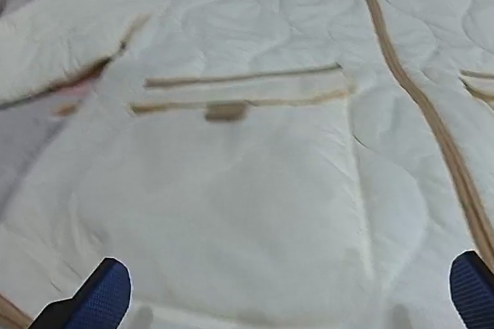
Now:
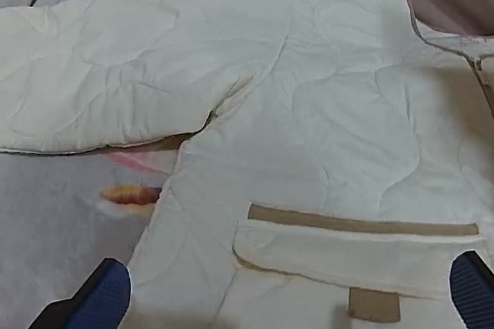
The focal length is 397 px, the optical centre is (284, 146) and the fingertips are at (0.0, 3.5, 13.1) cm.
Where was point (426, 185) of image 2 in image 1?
[291, 47]
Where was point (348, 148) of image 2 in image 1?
[224, 37]
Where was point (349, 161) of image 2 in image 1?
[224, 44]
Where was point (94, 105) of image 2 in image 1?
[43, 63]
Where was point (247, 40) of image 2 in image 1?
out of view
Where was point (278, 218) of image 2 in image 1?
[166, 85]
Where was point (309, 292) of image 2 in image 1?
[180, 114]
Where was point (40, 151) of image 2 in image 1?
[9, 102]
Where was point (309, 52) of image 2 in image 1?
out of view
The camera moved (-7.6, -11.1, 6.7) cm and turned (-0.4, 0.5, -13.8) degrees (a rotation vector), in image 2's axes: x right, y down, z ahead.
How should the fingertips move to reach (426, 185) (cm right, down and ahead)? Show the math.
Same point in image 1: (291, 47)
Lens distortion: small
Corrected for the turn = (291, 47) rotated by (0.4, -0.5, 13.8) degrees = (311, 48)
Parallax in y = 48 - 185 = -137 px
Pixels from centre = 48 - 146 = -98 px
Depth = (focal length × move down - pixels from centre × move ahead) / parallax = (397 × (-11.1) - (-98) × 6.7) / (-137) = (-4406.7 - (-656.6)) / (-137) = -3750.1 / (-137) = 27.4 cm
Right of the camera ≈ 10.3 cm
Down from the camera ≈ 2.9 cm
From the fingertips = (right, down, depth) - fingertips = (10.3, 2.9, 27.4) - (0.0, 3.5, 13.1) = (10.3, -0.6, 14.3) cm
Between the fingers? no
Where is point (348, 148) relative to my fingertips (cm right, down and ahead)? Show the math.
Same point in image 1: (224, 37)
Lens distortion: small
Corrected for the turn = (224, 37) rotated by (0.4, -0.5, 13.8) degrees = (249, 22)
Parallax in y = 22 - 148 = -126 px
Pixels from centre = 22 - 146 = -124 px
Depth = (focal length × move down - pixels from centre × move ahead) / parallax = (397 × (-11.1) - (-124) × 6.7) / (-126) = (-4406.7 - (-830.8)) / (-126) = -3575.9 / (-126) = 28.4 cm
Right of the camera = (x - centre x) × depth / focal length = (348 - 284) × 28.4 / 397 = 4.6 cm
Down from the camera = (y - centre y) × depth / focal length = (148 - 146) × 28.4 / 397 = 0.1 cm
From the fingertips = (right, down, depth) - fingertips = (4.6, 0.1, 28.4) - (0.0, 3.5, 13.1) = (4.6, -3.4, 15.3) cm
Between the fingers? no
